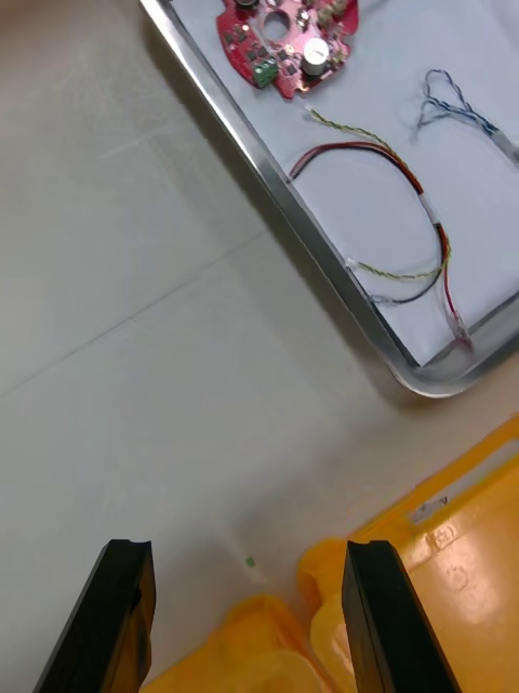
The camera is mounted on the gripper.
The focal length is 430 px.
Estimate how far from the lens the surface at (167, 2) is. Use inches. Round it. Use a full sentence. Looking through the camera, the surface at (167, 2) is about 11 inches away.
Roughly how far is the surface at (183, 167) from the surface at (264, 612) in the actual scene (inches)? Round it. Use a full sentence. The direct distance between the surface at (183, 167) and the surface at (264, 612) works out to 12 inches.
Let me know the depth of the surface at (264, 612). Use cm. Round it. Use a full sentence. From where the picture was taken, the surface at (264, 612) is about 29 centimeters away.
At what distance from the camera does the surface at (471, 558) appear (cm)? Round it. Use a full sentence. From the viewpoint of this photo, the surface at (471, 558) is 28 centimeters away.
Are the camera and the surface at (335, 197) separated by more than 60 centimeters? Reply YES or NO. NO.
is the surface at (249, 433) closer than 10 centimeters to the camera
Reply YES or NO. NO.
